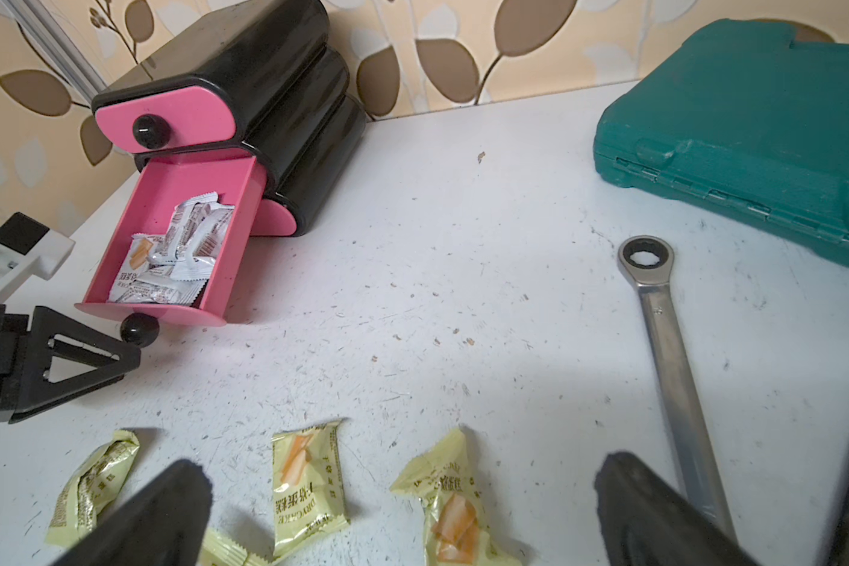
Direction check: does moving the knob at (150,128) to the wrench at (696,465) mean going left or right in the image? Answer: right
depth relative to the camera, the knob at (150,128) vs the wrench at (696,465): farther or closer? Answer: farther
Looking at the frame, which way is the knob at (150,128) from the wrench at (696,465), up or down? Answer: up
